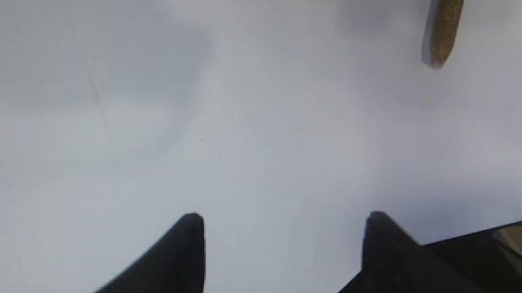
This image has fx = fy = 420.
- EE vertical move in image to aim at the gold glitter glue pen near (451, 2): up
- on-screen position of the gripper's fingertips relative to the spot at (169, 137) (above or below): below
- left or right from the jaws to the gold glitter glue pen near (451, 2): right
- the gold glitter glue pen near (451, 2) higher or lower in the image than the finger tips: higher
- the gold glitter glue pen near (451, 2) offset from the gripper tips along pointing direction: 176 mm
